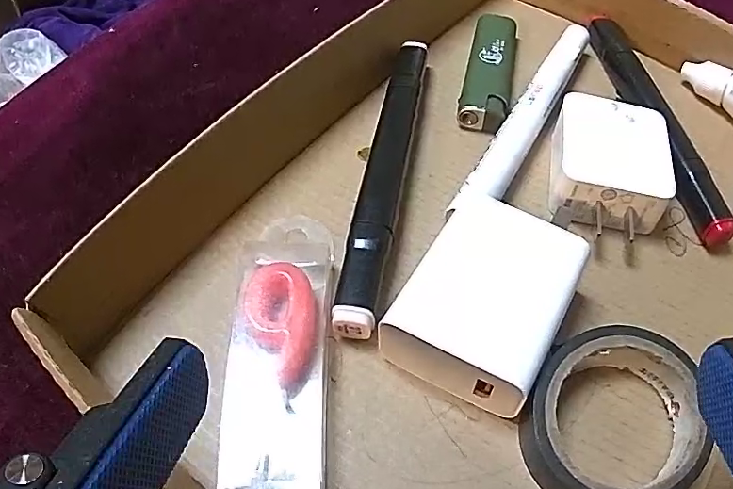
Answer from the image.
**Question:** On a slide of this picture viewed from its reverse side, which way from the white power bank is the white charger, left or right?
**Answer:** Left.

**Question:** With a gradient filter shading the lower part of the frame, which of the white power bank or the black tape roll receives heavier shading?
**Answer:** The black tape roll.

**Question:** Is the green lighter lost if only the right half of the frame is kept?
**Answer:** No.

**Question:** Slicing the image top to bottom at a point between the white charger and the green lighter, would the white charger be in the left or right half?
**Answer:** Right.

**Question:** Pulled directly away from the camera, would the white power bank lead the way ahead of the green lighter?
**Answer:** No.

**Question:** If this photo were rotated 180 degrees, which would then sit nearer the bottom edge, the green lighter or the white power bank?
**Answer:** The green lighter.

